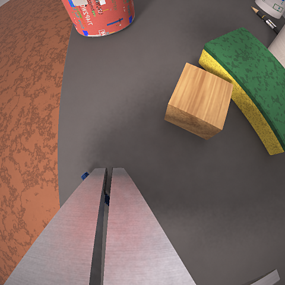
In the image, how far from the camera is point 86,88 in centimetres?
11.9

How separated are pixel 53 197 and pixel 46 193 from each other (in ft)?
0.225

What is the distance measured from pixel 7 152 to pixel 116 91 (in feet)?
4.839

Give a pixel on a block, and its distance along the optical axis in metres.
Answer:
[199, 102], 0.085 metres

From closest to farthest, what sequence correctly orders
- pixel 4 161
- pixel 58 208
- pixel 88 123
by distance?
1. pixel 88 123
2. pixel 58 208
3. pixel 4 161

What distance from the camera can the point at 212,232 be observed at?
93mm

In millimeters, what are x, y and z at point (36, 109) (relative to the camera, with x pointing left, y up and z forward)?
(874, 279, 1099)

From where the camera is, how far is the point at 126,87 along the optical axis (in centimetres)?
11.7

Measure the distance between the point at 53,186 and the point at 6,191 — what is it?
0.543 meters

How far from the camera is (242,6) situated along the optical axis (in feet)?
0.474

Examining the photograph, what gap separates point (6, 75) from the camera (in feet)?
4.028

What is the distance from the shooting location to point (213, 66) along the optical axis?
10.5 centimetres

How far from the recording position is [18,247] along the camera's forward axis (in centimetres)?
85.4

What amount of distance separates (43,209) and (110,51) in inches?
47.46

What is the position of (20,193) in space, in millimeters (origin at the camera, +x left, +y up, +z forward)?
(951, -415, 956)

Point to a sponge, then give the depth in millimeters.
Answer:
(259, 87), 88 millimeters

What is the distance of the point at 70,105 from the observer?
0.116 meters

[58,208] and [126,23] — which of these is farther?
[58,208]

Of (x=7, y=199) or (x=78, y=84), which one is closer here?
(x=78, y=84)
